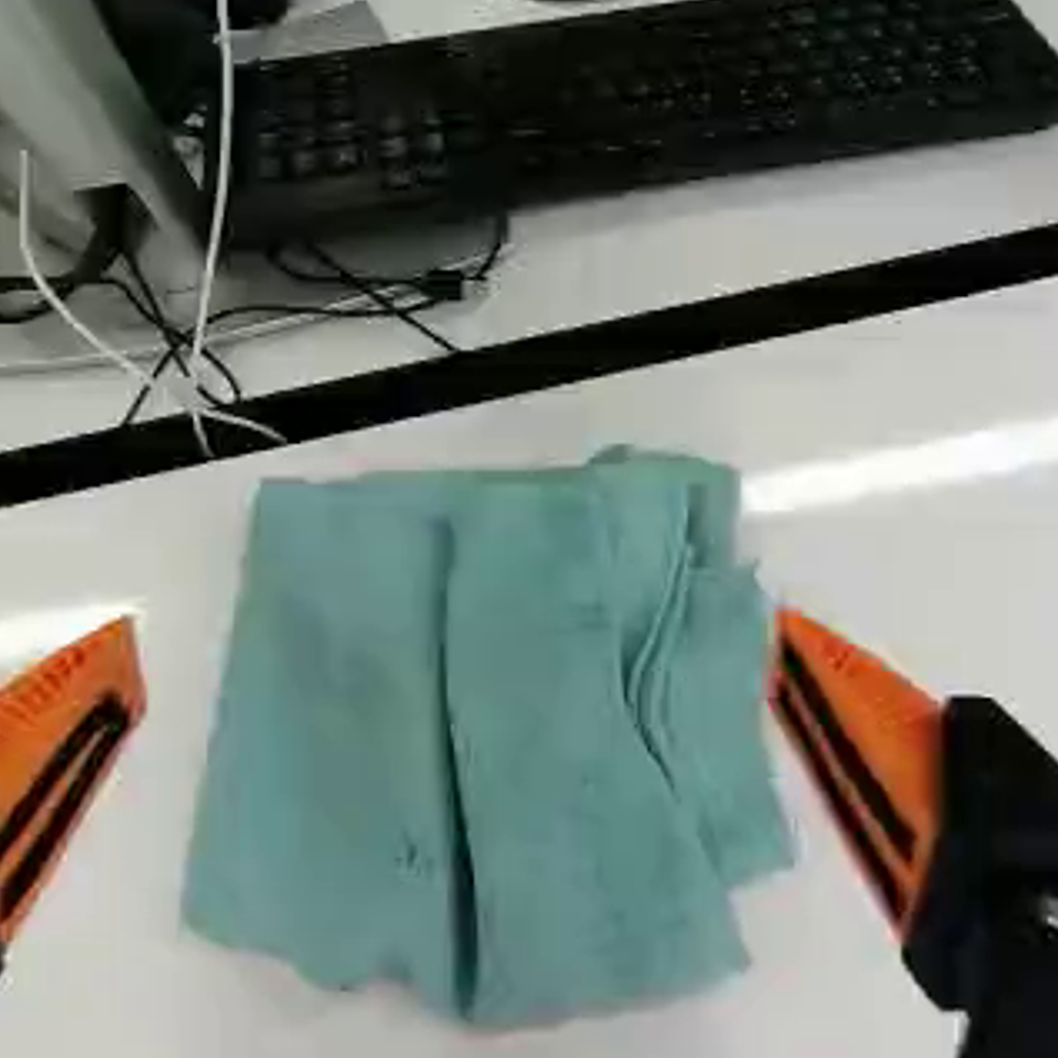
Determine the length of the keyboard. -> Approx. 0.418 m
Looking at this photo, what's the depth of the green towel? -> Approx. 0.290 m
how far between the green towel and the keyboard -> Approx. 0.319 m
